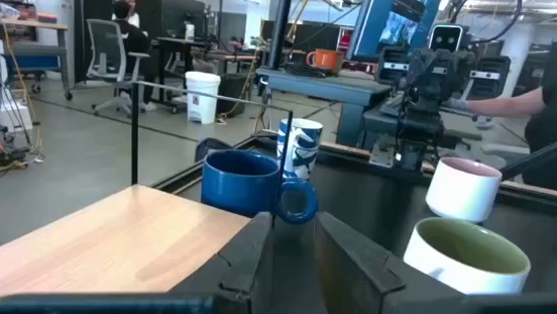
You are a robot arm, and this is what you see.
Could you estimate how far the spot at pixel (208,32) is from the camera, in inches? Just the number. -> 187
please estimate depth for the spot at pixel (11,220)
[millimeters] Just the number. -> 1856
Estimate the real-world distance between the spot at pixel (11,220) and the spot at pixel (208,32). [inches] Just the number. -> 144
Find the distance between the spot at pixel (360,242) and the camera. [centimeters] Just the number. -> 8
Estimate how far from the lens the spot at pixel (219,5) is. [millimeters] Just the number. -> 4787
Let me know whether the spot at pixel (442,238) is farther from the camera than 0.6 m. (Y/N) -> N
